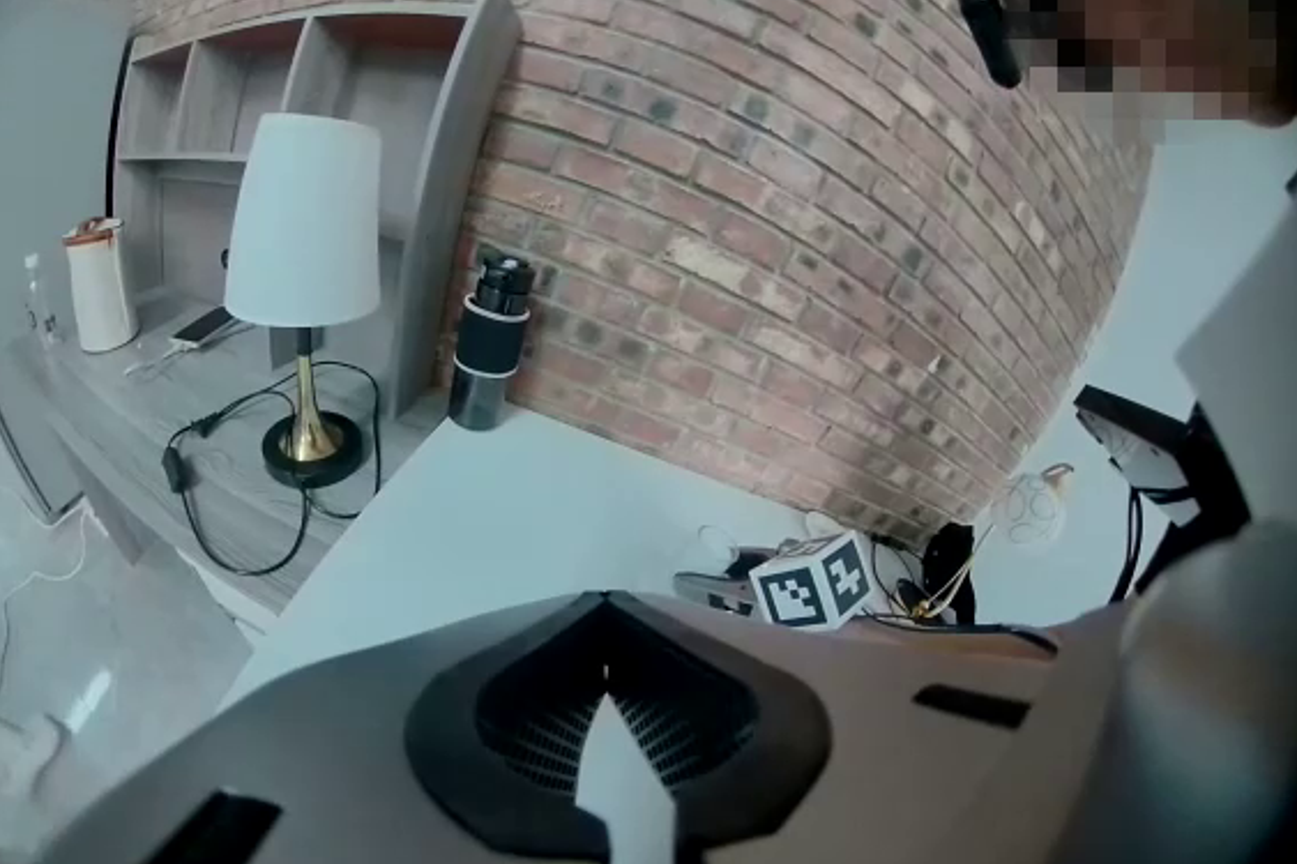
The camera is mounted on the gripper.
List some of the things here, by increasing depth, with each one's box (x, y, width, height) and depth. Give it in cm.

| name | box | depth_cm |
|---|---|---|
| black and white marker cube | [749, 532, 122, 99] | 23.9 |
| black tumbler bottle | [449, 256, 85, 175] | 42.3 |

